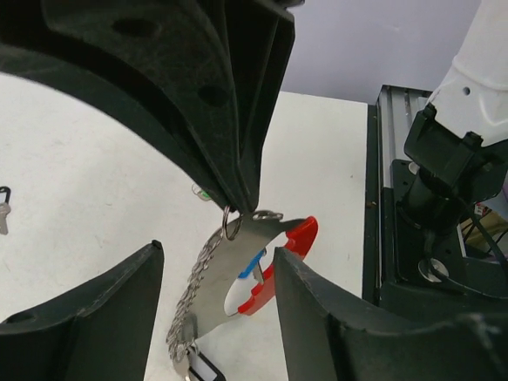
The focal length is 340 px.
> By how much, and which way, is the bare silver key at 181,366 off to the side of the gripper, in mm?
35 mm to the left
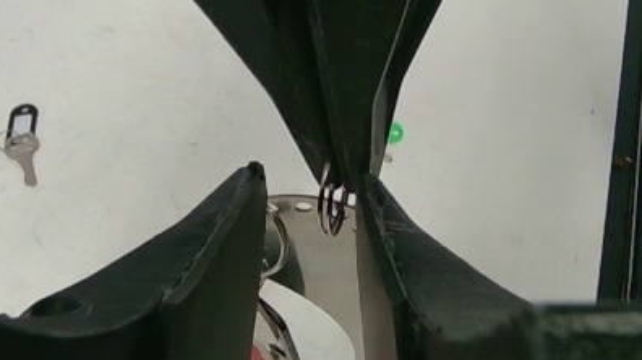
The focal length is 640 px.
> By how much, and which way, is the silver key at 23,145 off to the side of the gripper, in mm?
242 mm to the left
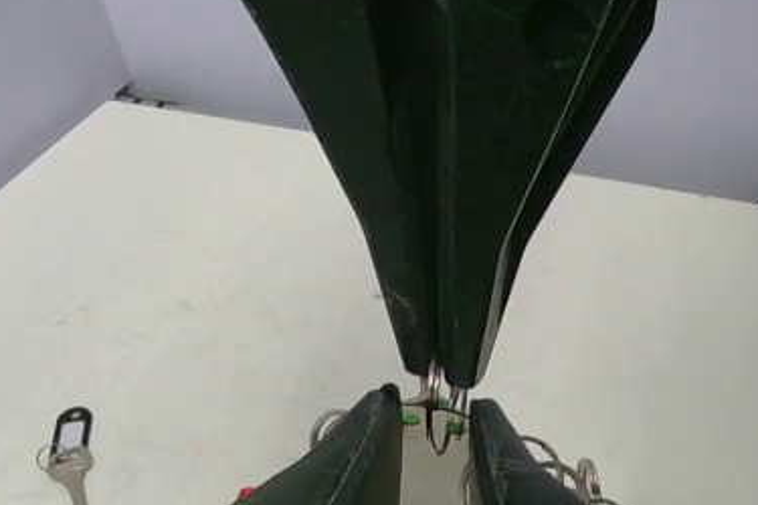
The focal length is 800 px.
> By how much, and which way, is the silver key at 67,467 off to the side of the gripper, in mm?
236 mm to the left
